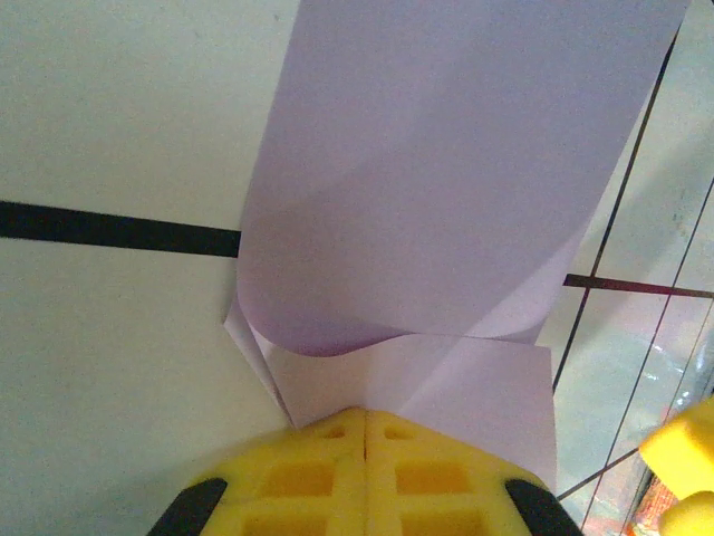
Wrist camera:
Q1. The paper at x=446, y=168, left of the hand or right of it?
A1. Right.

Q2. you need to point at the paper at x=446, y=168 - up or down in your camera picture?
A2. Up.

Q3. From the fingertips, how far forward (along the gripper axis) is the paper at x=446, y=168 in meters?
A3. 0.019 metres.

